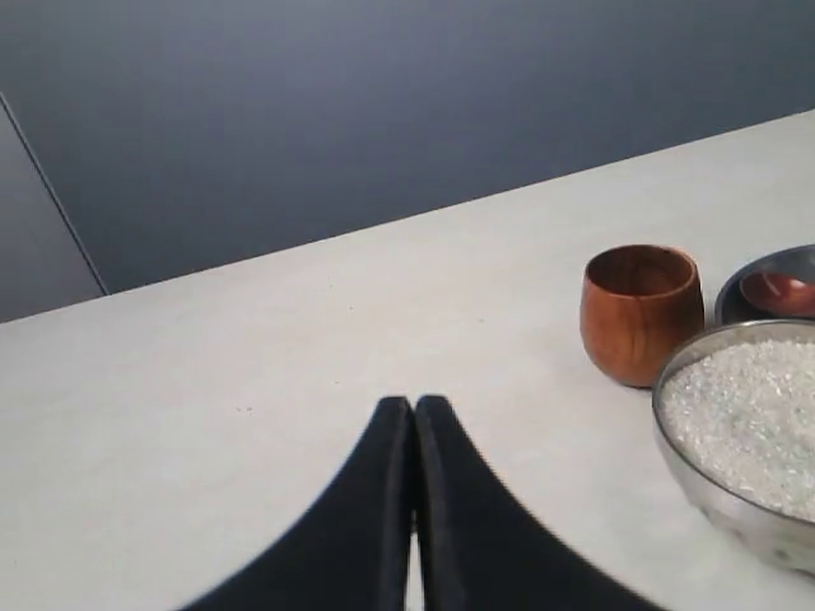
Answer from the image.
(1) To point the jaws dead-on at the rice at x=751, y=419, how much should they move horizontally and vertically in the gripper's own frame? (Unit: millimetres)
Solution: 167 to the right, 101 down
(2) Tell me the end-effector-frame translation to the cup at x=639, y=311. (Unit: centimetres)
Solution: 13.6 to the right, 7.7 down, 24.0 forward
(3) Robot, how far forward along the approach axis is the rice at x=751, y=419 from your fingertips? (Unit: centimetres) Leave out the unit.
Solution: 16.4
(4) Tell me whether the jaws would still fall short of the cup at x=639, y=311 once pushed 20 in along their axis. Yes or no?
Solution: no
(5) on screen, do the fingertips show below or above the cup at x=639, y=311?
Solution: below
